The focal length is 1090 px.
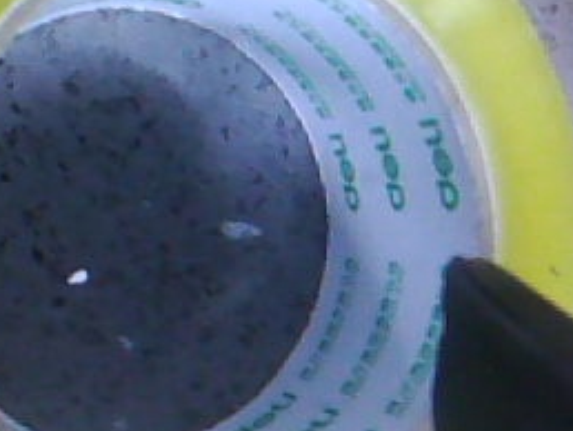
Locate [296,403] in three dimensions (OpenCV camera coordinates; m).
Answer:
(0.001, 0.029, 0.181)

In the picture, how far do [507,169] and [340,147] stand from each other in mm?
34

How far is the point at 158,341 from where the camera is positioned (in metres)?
0.185

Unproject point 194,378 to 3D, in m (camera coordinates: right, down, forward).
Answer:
(-0.016, 0.027, 0.188)

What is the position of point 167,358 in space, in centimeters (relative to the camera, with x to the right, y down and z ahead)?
(-2.0, 2.4, 18.6)

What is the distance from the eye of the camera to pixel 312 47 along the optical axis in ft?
0.574

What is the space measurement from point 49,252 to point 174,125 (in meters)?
0.030

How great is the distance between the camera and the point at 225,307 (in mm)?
190

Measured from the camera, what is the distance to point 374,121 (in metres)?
0.177

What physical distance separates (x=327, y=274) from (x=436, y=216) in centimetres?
3.0

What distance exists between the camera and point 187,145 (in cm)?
18.6

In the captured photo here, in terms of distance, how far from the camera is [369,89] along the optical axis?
0.173 metres

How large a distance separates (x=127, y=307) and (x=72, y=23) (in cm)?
4.8

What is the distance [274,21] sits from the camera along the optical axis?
0.173 m

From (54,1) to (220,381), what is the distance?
0.080 meters

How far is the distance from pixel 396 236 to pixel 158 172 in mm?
40

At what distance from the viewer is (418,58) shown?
0.528 feet

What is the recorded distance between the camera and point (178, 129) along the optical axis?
185 millimetres
